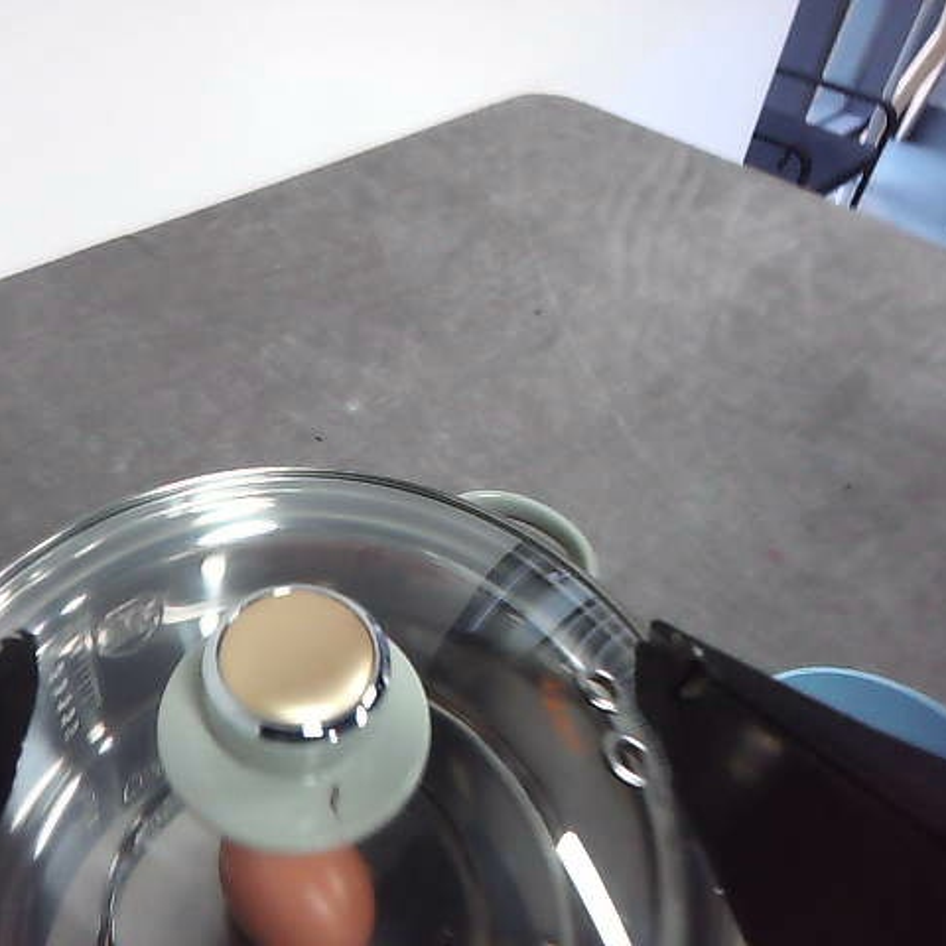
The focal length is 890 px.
If I'm facing the camera, should I look to my right or left of the lid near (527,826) to find the egg near (284,897)?
1. left 2. right
2
Putting the egg near (284,897) into the spot the lid currently occupies means moving it which way in the image, right or left?
1. left 2. right
2
